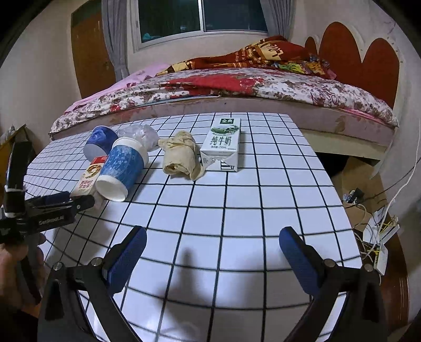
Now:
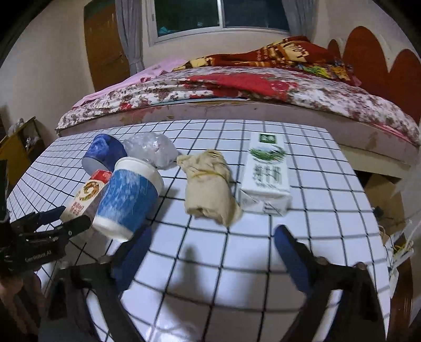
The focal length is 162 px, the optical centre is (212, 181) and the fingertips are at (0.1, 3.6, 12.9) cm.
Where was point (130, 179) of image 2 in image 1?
[125, 150]
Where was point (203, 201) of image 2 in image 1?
[174, 159]
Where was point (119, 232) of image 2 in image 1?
[116, 184]
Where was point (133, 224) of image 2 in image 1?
[126, 180]
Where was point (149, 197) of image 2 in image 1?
[137, 163]
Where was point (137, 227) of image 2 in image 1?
[129, 182]
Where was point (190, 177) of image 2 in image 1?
[166, 149]
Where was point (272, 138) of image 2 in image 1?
[231, 120]
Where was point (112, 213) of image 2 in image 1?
[111, 172]
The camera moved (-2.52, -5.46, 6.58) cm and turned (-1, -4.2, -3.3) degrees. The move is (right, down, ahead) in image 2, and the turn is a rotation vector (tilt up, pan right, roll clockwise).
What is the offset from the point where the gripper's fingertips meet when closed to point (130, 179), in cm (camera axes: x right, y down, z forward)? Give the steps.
Match in image 1: (125, 150)
Lens distortion: too large to triangulate
Depth ≈ 15.5 cm
Right of the camera ≈ -8.6 cm
Down from the camera ≈ -0.2 cm
Offset = (right, down, depth) − fingertips = (-8.6, -0.2, 15.5) − (0.1, 3.6, 12.9) = (-8.7, -3.8, 2.6) cm
Is that point where the fingertips would close? no
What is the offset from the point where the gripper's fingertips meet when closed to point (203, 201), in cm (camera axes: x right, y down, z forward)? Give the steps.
Match in image 1: (174, 159)
Lens distortion: small
Corrected for the turn = (174, 159) rotated by (1, 4.2, 3.3) degrees = (188, 155)
Parallax in y = 155 − 201 = -46 px
Pixels from centre = 155 − 181 = -26 px
Depth = (focal length × move down − pixels from centre × move ahead) ÷ parallax = (162 × (-5.46) − (-26) × 6.58) ÷ (-46) = (-884.52 − (-171.08)) ÷ (-46) = -713.44 ÷ (-46) = 15.5 cm
Right of the camera = (x − centre x) × depth ÷ focal length = (203 − 212) × 15.5 ÷ 162 = -0.9 cm
Down from the camera = (y − centre y) × depth ÷ focal length = (201 − 181) × 15.5 ÷ 162 = 1.9 cm
Offset = (right, down, depth) − fingertips = (-0.9, 1.9, 15.5) − (0.1, 3.6, 12.9) = (-1.0, -1.7, 2.6) cm
Is that point where the fingertips would close? no
